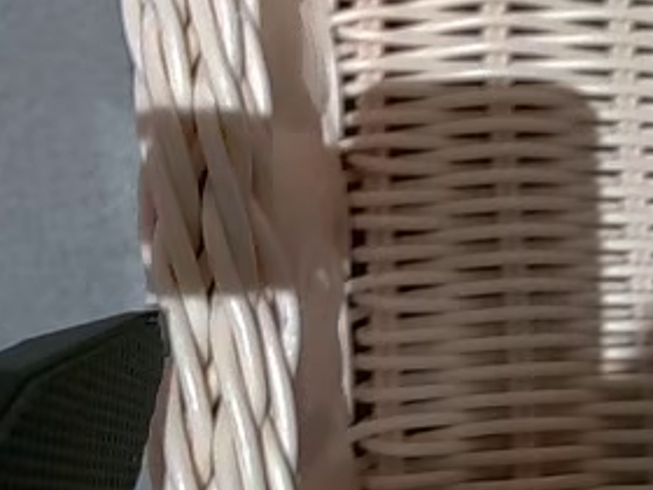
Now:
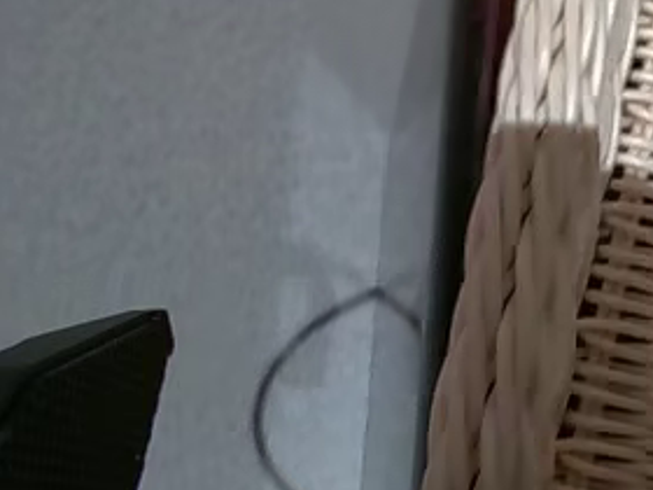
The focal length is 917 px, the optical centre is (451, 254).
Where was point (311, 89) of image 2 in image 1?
[113, 137]
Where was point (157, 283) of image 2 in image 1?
hidden
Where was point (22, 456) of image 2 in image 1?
on the gripper
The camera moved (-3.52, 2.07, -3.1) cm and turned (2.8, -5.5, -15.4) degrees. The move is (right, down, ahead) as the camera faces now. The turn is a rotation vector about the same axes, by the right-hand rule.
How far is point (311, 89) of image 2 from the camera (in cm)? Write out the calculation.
Match in image 1: (113, 137)
Lens distortion: small
With the camera's turn undone = (113, 137) rotated by (-2.8, 5.5, 15.4) degrees = (246, 114)
Shift in x = 246 - 311 = -65 px
Pixels from centre = 246 - 451 = -205 px
Depth = (focal length * move right - pixels from centre * move ahead) / shift = (917 * (-3.52) - (-205) * (-3.1)) / (-65) = (-3227.84 - 635.5) / (-65) = -3863.34 / (-65) = 59.4 cm
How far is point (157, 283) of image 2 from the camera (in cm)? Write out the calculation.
Match in image 1: hidden, so can't triangulate
Depth ~ 58.6 cm
